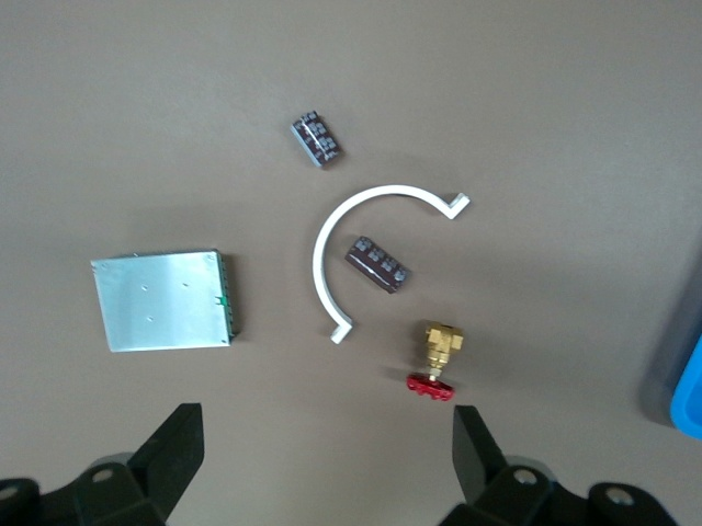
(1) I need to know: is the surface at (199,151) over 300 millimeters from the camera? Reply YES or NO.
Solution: YES.
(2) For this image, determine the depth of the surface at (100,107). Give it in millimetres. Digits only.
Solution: 428
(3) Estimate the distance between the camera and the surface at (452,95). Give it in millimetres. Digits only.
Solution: 412
